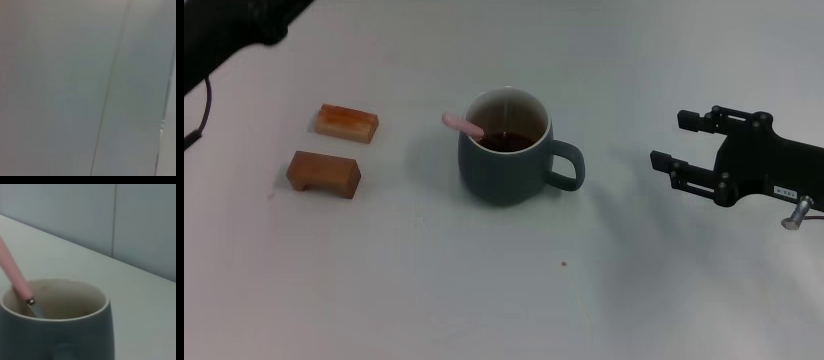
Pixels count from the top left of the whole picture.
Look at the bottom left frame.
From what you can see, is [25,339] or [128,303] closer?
[25,339]

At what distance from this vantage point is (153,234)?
592 mm

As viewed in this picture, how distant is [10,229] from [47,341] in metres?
0.587

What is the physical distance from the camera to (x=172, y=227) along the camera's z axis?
562mm

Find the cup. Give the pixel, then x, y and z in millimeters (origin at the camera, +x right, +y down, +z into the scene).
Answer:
(52, 351), at (-22, 49, 251)

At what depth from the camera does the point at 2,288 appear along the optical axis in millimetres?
521

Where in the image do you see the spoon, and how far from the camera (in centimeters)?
(8,264), 29.8 centimeters

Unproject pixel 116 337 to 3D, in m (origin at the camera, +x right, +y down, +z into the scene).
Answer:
(0.029, 0.068, 0.413)

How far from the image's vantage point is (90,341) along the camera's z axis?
0.260 meters

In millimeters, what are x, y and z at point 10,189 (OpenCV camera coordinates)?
(-169, -179, 874)

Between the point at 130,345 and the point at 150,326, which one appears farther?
the point at 150,326

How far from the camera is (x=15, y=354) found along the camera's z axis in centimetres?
26.3

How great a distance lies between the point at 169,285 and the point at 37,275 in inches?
7.41

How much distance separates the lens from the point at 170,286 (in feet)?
1.822

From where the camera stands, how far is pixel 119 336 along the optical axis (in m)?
0.418

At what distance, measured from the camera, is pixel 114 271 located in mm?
605

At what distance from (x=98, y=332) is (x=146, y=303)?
24.0 centimetres

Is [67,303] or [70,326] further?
[67,303]

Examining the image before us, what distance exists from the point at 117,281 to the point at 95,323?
0.304 metres
